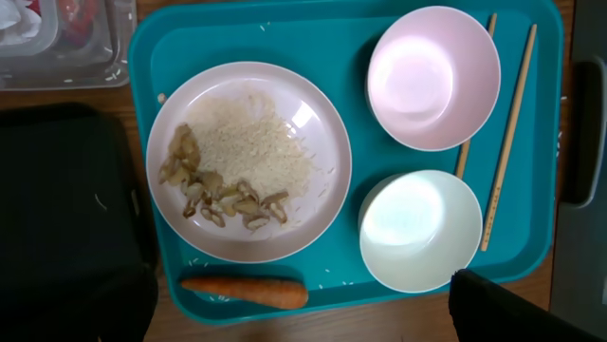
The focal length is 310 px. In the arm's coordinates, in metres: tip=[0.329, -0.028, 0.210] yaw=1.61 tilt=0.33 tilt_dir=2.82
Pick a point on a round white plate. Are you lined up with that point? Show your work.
Round white plate: at (248, 244)
Spot straight below the gripper: (278, 175)
Offset right in the image ≈ -0.031 m
Offset up in the image ≈ -0.073 m
Image right, in the arm's axes = (cos(yaw), sin(yaw)) = (cos(1.61), sin(1.61)) = (-0.039, 0.999)
Image up, in the arm's axes = (-sin(yaw), cos(yaw)) = (-0.999, -0.039)
Move = offset right × image right + offset up × image up = -0.031 × (-0.039, 0.999) + (-0.073) × (-0.999, -0.039) = (0.074, -0.028) m
Target = tip + move = (0.329, -0.028) + (0.074, -0.028) = (0.403, -0.056) m
Distance to move = √(0.074² + (-0.028)²) = 0.079 m
Lined up (within 0.02 m)? 0.079 ≥ 0.02, so no
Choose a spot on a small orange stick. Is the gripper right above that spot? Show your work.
Small orange stick: at (245, 291)
Spot straight below the gripper: (278, 175)
Offset right in the image ≈ -0.035 m
Offset up in the image ≈ -0.115 m
Image right, in the arm's axes = (cos(yaw), sin(yaw)) = (cos(1.61), sin(1.61)) = (-0.039, 0.999)
Image up, in the arm's axes = (-sin(yaw), cos(yaw)) = (-0.999, -0.039)
Move = offset right × image right + offset up × image up = -0.035 × (-0.039, 0.999) + (-0.115) × (-0.999, -0.039) = (0.116, -0.030) m
Target = tip + move = (0.329, -0.028) + (0.116, -0.030) = (0.445, -0.058) m
Distance to move = √(0.116² + (-0.030)²) = 0.120 m
Lined up (within 0.02 m)? 0.120 ≥ 0.02, so no
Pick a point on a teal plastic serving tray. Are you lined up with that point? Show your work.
Teal plastic serving tray: at (342, 38)
Spot straight below the gripper: (278, 175)
Offset right in the image ≈ 0.061 m
Offset up in the image ≈ 0.129 m
Image right, in the arm's axes = (cos(yaw), sin(yaw)) = (cos(1.61), sin(1.61)) = (-0.039, 0.999)
Image up, in the arm's axes = (-sin(yaw), cos(yaw)) = (-0.999, -0.039)
Move = offset right × image right + offset up × image up = 0.061 × (-0.039, 0.999) + 0.129 × (-0.999, -0.039) = (-0.131, 0.056) m
Target = tip + move = (0.329, -0.028) + (-0.131, 0.056) = (0.198, 0.028) m
Distance to move = √((-0.131)² + 0.056²) = 0.142 m
Lined up (within 0.02 m)? 0.142 ≥ 0.02, so no
